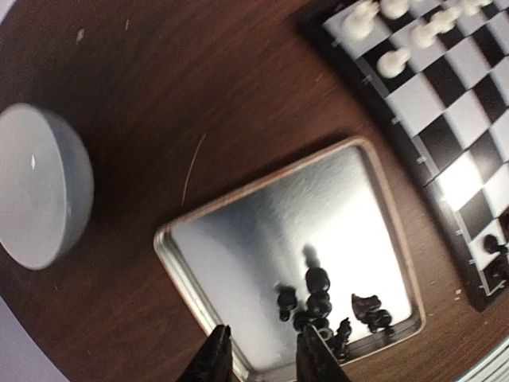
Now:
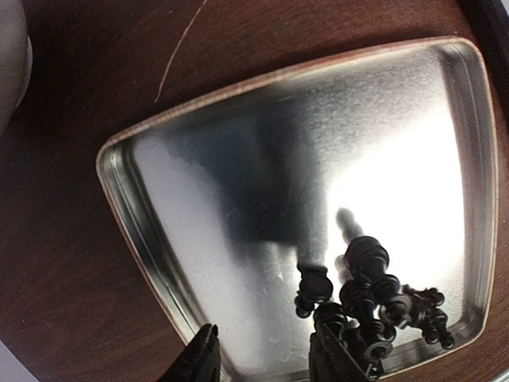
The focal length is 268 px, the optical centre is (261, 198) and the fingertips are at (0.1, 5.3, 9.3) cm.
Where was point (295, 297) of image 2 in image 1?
[278, 309]
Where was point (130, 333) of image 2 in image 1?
[176, 347]
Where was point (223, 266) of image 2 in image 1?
[234, 294]
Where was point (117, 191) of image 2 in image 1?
[166, 257]
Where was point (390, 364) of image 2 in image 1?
[360, 352]
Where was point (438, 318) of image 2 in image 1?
[384, 317]
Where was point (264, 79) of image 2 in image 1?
[244, 191]
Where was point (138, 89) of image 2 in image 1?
[170, 198]
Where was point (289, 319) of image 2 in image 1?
[277, 325]
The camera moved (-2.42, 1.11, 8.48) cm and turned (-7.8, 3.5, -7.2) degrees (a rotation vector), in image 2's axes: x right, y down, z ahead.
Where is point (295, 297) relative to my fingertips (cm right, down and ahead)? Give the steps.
In image 1: (278, 309)
Lens distortion: small
With the camera's turn undone = (278, 309) rotated by (7.8, -3.5, 7.2) degrees = (250, 269)
Disparity in x = 250 − 295 = -45 px
Pixels from centre = 250 − 261 = -11 px
Depth = (focal length × move right − pixels from centre × move ahead) / disparity = (268 × (-2.42) − (-11) × 8.48) / (-45) = (-648.56 − (-93.28)) / (-45) = -555.28 / (-45) = 12.3 cm
Right of the camera ≈ 1.6 cm
Down from the camera ≈ 4.8 cm
Offset = (right, down, depth) − fingertips = (1.6, 4.8, 12.3) − (0.1, 5.3, 9.3) = (1.5, -0.5, 3.0) cm
Would closing now pinch that exact spot? no
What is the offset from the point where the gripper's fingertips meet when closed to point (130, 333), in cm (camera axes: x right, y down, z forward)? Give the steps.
In image 1: (176, 347)
Lens distortion: too large to triangulate
Depth ≈ 14.2 cm
Right of the camera ≈ -8.4 cm
Down from the camera ≈ 8.6 cm
Offset = (right, down, depth) − fingertips = (-8.4, 8.6, 14.2) − (0.1, 5.3, 9.3) = (-8.5, 3.3, 4.9) cm
Would closing now pinch that exact spot? no
